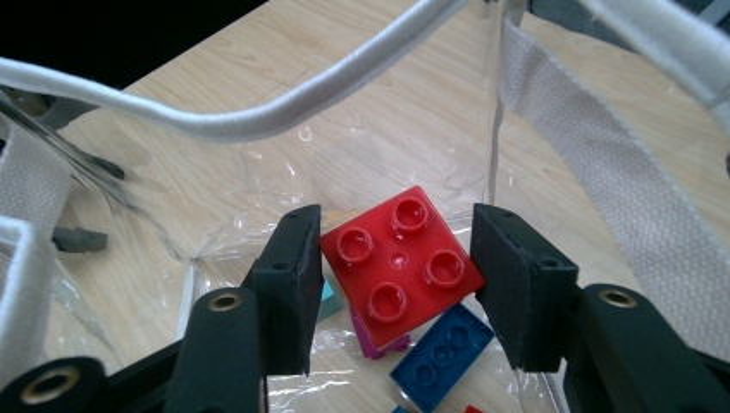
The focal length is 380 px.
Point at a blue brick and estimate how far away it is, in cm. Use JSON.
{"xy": [443, 350], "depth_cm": 22.8}
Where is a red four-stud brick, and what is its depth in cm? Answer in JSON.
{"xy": [396, 262], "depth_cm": 9.4}
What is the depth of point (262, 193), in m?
0.332
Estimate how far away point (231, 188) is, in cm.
33.9
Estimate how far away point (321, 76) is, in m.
0.096
